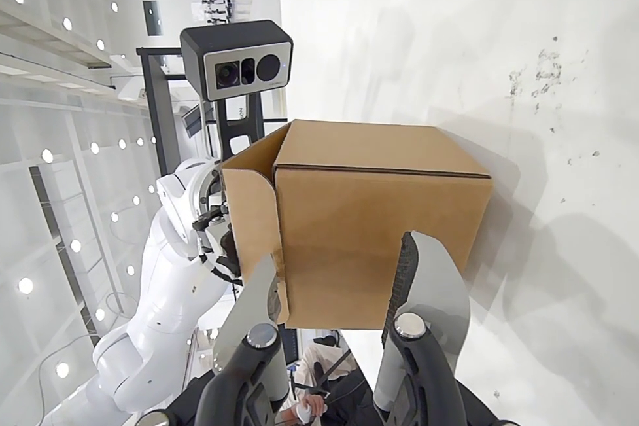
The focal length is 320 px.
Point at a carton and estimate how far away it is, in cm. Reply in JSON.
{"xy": [360, 232], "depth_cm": 12.4}
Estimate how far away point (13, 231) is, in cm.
349.3
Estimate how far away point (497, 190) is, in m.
0.135
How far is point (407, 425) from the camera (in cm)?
7.5
